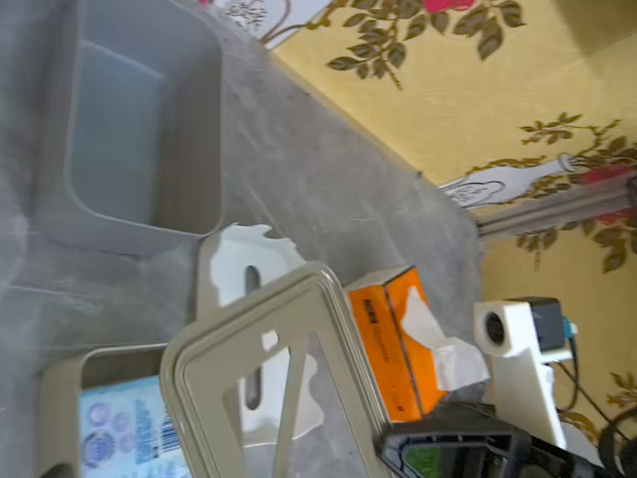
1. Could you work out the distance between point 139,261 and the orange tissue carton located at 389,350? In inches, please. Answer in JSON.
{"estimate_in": 11.4}
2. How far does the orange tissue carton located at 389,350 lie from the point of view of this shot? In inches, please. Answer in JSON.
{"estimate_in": 20.2}
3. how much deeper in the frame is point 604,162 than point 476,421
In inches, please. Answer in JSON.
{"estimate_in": 20.0}
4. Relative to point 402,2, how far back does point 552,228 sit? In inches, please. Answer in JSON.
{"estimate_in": 14.7}
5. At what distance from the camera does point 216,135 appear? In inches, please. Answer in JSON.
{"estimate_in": 14.6}
